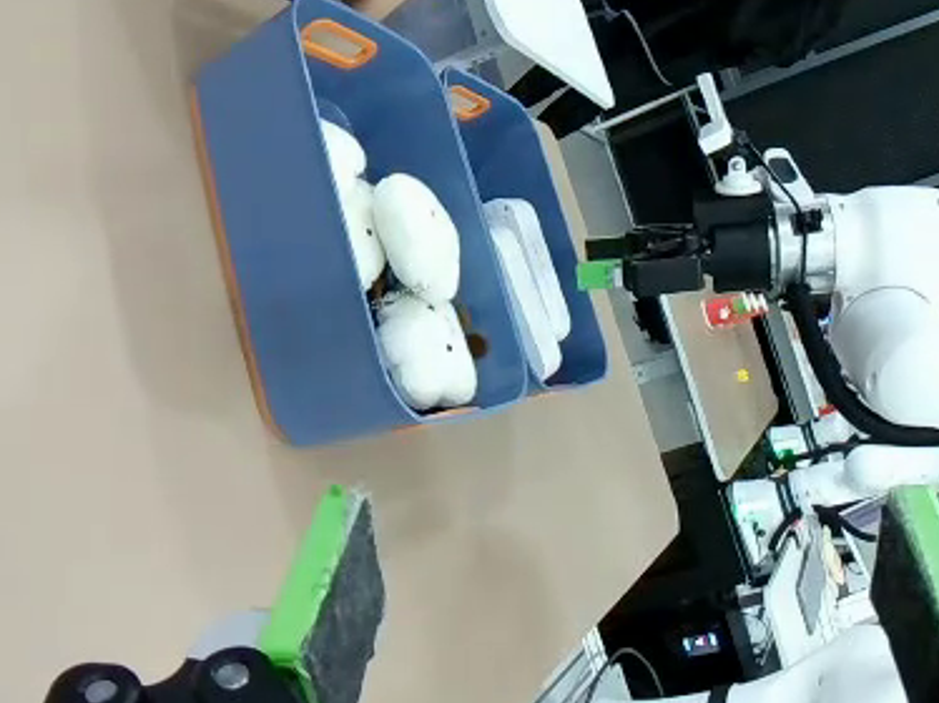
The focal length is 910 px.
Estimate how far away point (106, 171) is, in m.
0.45
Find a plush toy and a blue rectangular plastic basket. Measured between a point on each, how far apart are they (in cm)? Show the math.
Plush toy: pixel (423, 342), depth ≈ 62.2 cm
Blue rectangular plastic basket: pixel (254, 81), depth ≈ 51.8 cm
Offset across the image ≈ 18.6 cm
Depth offset = 62.2 - 51.8 = 10.4 cm
Distance = √(offset across the image² + depth offset²) = √(18.6² + 10.4²) = 21.3 cm
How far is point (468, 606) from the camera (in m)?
0.64
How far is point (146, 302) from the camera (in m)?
0.45
